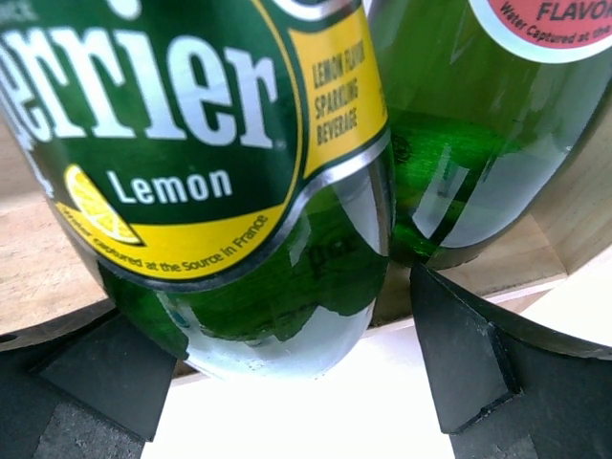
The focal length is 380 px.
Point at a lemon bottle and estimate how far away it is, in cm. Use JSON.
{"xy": [219, 191], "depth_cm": 6.0}
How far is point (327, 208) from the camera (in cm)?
7.3
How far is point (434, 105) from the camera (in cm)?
9.2
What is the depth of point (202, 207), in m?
0.061
